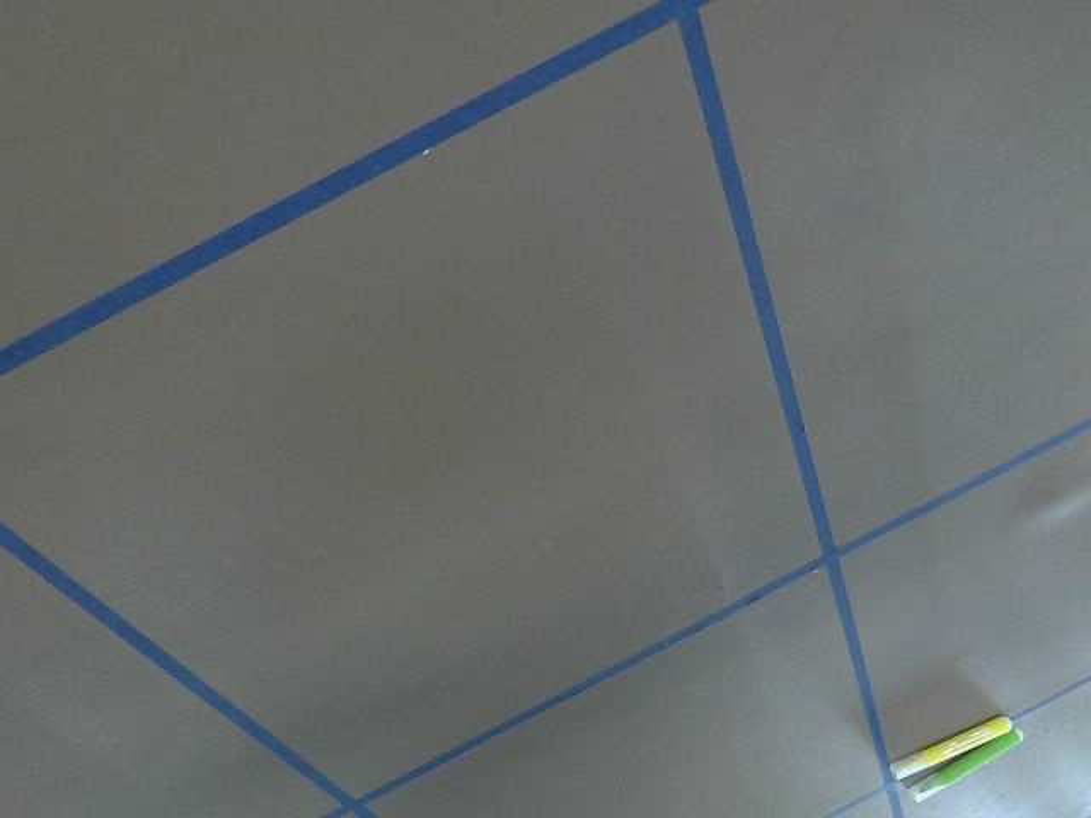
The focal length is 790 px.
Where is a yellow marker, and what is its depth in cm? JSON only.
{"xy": [975, 737], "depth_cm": 79.2}
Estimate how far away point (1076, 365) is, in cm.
53.5
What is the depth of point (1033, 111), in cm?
41.6
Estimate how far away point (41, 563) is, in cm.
40.2
